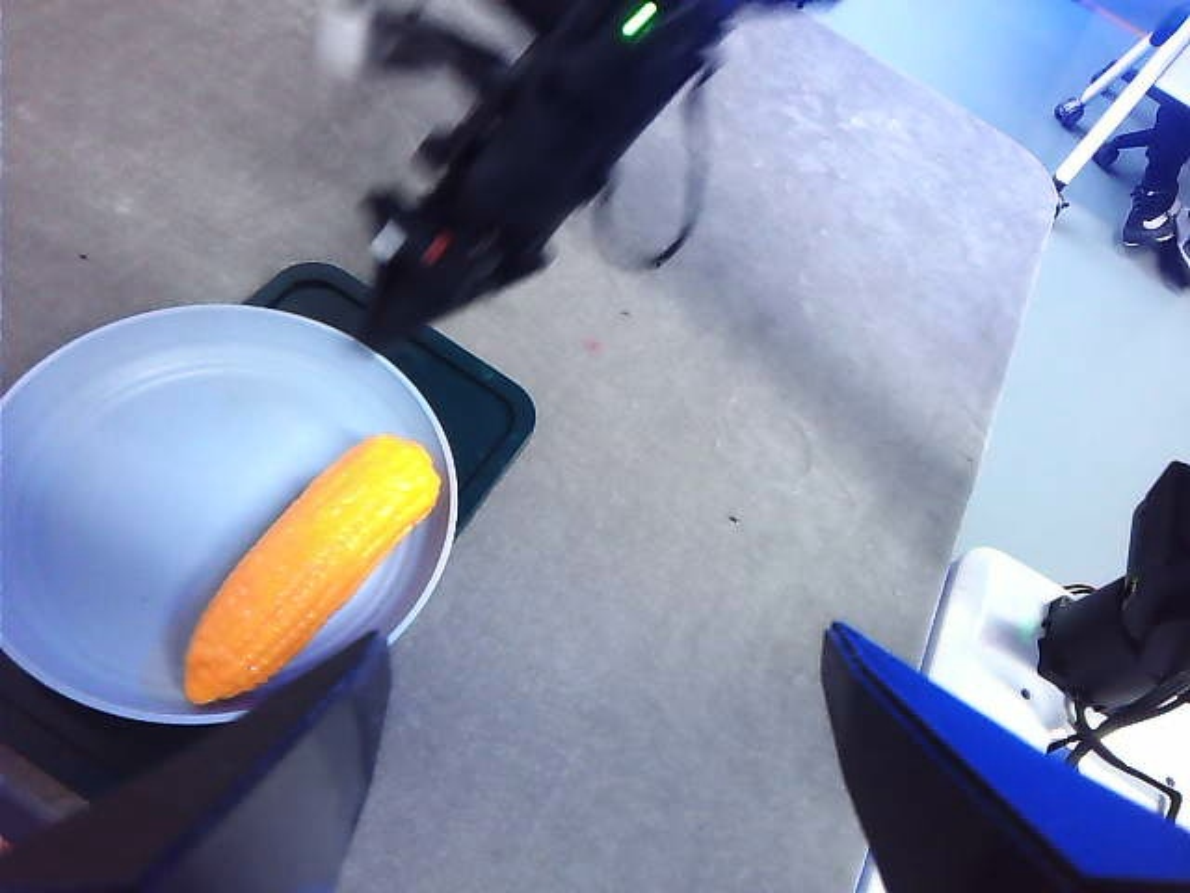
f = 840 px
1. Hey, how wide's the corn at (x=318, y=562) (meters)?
0.046 m
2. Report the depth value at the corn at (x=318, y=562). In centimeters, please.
36.1 cm
